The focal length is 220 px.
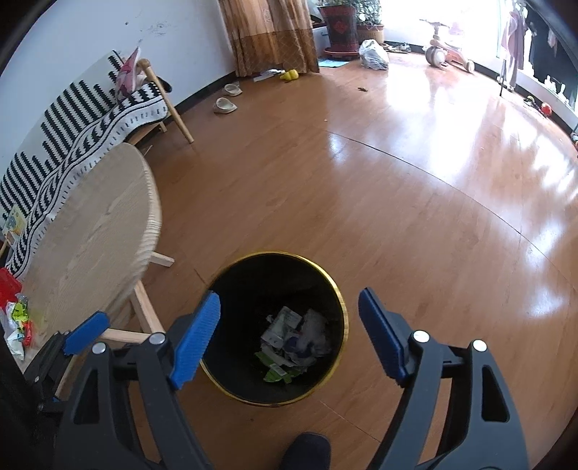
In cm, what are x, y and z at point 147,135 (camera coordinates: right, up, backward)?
(-121.1, 86.4, -144.7)

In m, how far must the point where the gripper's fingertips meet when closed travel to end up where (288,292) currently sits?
0.371

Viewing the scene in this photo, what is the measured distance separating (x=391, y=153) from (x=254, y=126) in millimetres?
729

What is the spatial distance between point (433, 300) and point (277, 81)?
1761 millimetres

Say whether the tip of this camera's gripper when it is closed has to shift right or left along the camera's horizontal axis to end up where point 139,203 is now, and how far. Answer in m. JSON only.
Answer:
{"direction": "left", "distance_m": 0.183}

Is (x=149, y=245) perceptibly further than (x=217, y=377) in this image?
No

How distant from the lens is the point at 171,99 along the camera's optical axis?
4.826 ft

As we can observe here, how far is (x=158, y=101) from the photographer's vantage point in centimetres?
83.4

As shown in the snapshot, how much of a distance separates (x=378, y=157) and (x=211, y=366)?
2.780 feet

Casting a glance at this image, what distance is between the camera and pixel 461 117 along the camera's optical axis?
0.826m

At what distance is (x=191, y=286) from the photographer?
66.4 centimetres

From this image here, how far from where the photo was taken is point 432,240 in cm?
55.9

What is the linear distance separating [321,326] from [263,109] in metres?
1.250

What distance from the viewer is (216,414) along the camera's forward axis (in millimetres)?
430

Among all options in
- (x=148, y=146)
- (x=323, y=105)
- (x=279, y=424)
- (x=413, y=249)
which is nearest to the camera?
(x=279, y=424)

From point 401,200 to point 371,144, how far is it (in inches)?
12.17

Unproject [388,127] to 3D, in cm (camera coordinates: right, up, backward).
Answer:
(45.5, 51.0, -86.2)

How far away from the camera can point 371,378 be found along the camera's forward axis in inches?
16.49

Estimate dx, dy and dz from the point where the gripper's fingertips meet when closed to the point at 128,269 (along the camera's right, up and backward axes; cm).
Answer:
(-15.7, 0.5, -4.1)

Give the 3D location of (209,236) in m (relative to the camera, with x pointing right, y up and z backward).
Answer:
(-0.288, 0.002, -0.755)

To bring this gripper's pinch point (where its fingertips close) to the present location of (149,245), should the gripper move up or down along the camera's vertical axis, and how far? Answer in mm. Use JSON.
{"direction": "up", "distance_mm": 28}

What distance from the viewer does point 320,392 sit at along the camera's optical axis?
0.429 meters

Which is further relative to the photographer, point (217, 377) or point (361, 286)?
point (361, 286)

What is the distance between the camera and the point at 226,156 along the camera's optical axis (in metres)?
0.994

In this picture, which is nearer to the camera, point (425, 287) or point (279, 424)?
point (279, 424)

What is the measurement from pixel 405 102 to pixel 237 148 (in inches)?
38.65

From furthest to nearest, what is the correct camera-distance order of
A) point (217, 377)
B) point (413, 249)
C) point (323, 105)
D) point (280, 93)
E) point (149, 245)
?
point (280, 93) > point (323, 105) > point (413, 249) > point (217, 377) > point (149, 245)
